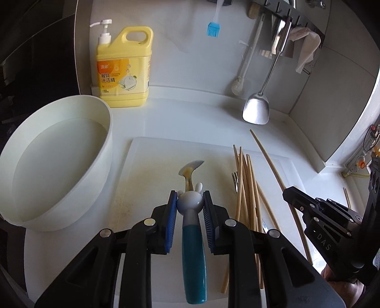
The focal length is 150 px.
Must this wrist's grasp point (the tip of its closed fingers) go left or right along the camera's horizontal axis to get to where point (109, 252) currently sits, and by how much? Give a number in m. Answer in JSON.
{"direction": "left", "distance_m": 0.039}

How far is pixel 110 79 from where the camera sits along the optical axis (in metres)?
0.27

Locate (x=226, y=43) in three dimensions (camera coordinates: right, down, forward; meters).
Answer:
(0.102, -0.320, 0.302)

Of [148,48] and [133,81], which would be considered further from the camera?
[133,81]

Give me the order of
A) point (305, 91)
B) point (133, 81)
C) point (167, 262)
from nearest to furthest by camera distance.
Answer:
point (167, 262), point (133, 81), point (305, 91)

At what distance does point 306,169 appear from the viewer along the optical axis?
1.092ft

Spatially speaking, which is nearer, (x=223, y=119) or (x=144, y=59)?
(x=144, y=59)

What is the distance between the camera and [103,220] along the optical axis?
0.545 ft

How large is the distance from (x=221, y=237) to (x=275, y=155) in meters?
0.32

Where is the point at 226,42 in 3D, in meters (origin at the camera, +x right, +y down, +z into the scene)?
(0.101, -0.322, 0.299)

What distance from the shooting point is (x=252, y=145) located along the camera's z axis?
34.0 centimetres

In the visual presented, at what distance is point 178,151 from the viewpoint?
267 mm

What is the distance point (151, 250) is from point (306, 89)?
651 millimetres

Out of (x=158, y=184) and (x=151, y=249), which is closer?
(x=151, y=249)

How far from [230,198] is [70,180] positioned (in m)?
0.26

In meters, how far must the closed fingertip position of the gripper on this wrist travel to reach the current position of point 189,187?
0.01

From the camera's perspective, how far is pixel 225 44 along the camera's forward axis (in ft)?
1.00

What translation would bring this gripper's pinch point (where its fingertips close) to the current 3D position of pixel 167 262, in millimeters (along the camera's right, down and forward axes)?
(-28, 93, 14)

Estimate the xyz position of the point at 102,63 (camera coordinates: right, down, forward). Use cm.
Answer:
(-20.2, -22.0, 23.6)

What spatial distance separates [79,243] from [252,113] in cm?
49.5

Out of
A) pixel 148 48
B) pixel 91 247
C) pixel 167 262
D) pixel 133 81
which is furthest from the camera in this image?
pixel 133 81

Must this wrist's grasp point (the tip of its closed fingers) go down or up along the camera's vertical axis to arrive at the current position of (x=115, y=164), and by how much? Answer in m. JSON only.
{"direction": "up", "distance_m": 0.024}

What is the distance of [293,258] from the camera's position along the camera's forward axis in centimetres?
4.5

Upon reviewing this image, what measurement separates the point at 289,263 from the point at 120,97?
16.23 inches

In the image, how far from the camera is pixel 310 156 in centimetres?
37.5

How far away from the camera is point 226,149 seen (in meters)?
0.29

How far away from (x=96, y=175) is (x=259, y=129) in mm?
422
